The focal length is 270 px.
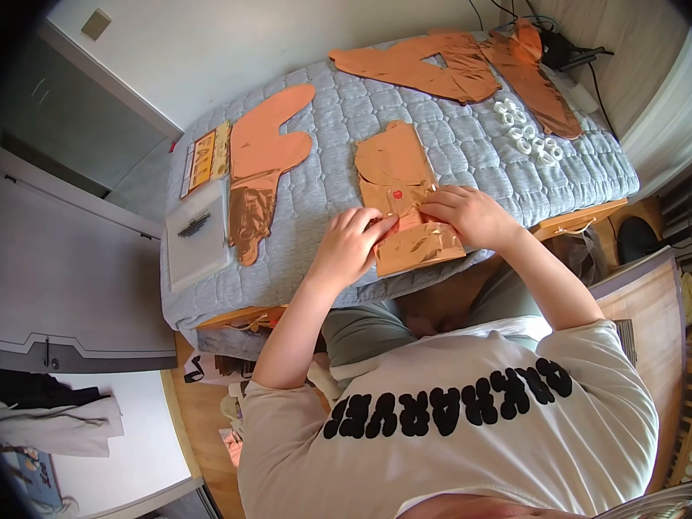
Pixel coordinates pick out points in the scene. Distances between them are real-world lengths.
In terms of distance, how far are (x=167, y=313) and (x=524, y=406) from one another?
2.291 ft

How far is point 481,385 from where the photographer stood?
0.239 m

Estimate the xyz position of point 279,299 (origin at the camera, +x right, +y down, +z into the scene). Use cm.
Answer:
(-12.3, 7.2, 47.4)

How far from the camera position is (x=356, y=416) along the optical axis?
261 mm

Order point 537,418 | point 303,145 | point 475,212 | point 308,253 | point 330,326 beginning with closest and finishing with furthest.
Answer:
point 537,418 < point 475,212 < point 308,253 < point 303,145 < point 330,326

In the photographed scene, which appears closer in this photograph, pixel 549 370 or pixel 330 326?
pixel 549 370

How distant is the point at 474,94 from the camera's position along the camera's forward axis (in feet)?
1.392

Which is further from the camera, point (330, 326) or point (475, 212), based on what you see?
point (330, 326)

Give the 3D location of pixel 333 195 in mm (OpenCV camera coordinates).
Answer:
(-22, -114, 463)

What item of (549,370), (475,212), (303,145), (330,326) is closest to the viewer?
(549,370)

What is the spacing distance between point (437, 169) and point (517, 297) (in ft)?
1.163

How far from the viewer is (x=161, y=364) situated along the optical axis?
1.243 m

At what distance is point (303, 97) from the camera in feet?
1.793

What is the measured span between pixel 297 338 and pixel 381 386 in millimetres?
155

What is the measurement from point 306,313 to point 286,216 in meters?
0.187

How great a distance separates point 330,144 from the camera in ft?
1.597

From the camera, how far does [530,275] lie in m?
0.318

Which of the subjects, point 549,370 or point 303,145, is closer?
point 549,370

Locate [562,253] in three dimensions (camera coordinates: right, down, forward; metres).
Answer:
(0.850, -0.035, 0.793)

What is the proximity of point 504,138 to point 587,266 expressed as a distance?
2.507 feet

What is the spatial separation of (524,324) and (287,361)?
1.620ft

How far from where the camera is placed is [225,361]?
1121 mm

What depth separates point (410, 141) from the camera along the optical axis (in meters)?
0.432
